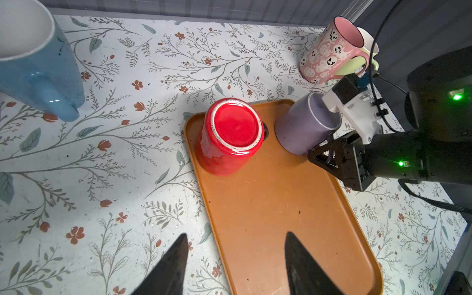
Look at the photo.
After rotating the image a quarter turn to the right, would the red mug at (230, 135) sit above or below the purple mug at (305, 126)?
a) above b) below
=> a
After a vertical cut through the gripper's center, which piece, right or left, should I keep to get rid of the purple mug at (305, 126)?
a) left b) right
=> a
